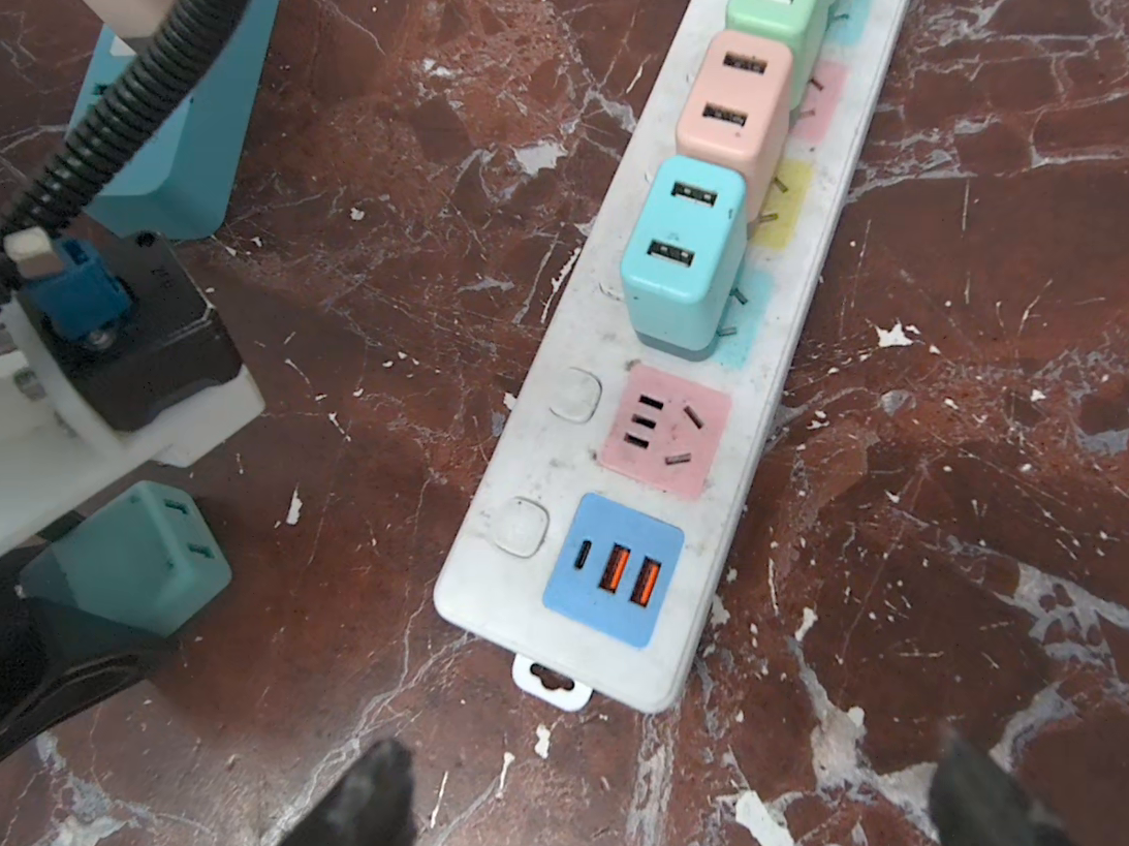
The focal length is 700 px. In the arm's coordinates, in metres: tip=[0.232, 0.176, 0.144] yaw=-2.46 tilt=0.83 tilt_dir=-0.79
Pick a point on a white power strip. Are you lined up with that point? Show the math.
White power strip: at (569, 418)
Where the gripper would land if lowered straight down: (700, 703)
Error right in the picture ≈ -0.038 m
Error up in the picture ≈ 0.080 m
Picture right, in the arm's axes = (cos(yaw), sin(yaw)) = (cos(-2.46), sin(-2.46)) = (-0.777, -0.630)
Picture up, in the arm's axes = (-sin(yaw), cos(yaw)) = (0.630, -0.777)
Move = error right × picture right + error up × picture up = -0.038 × (-0.777, -0.630) + 0.080 × (0.630, -0.777) = (0.080, -0.038) m
Target = tip + move = (0.232, 0.176) + (0.080, -0.038) = (0.312, 0.138) m
Distance to move = √(0.080² + (-0.038)²) = 0.089 m
Lined up (within 0.02 m)? 0.089 ≥ 0.02, so no
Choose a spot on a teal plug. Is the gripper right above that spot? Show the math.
Teal plug: at (686, 247)
Where the gripper would land if lowered straight down: (700, 703)
Error right in the picture ≈ 0.002 m
Error up in the picture ≈ 0.110 m
Picture right, in the arm's axes = (cos(yaw), sin(yaw)) = (cos(-2.46), sin(-2.46)) = (-0.777, -0.630)
Picture up, in the arm's axes = (-sin(yaw), cos(yaw)) = (0.630, -0.777)
Move = error right × picture right + error up × picture up = 0.002 × (-0.777, -0.630) + 0.110 × (0.630, -0.777) = (0.068, -0.087) m
Target = tip + move = (0.232, 0.176) + (0.068, -0.087) = (0.300, 0.089) m
Distance to move = √(0.068² + (-0.087)²) = 0.110 m
Lined up (within 0.02 m)? 0.110 ≥ 0.02, so no
